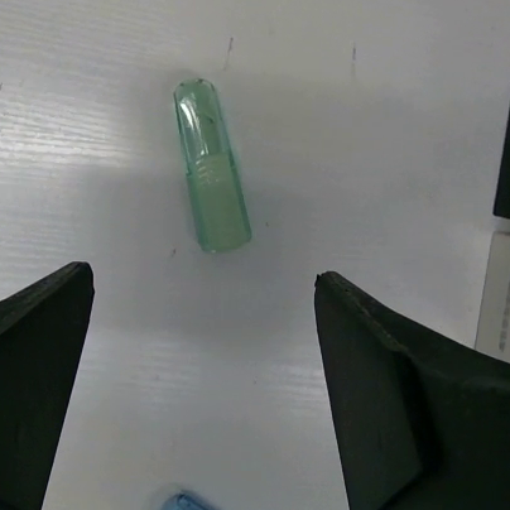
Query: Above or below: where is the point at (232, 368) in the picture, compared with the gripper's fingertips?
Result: below
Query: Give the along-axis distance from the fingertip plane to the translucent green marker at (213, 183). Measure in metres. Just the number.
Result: 0.086
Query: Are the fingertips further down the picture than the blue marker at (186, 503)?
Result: no
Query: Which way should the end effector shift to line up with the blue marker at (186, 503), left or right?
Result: left
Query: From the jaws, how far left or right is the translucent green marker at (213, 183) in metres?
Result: right: 0.002
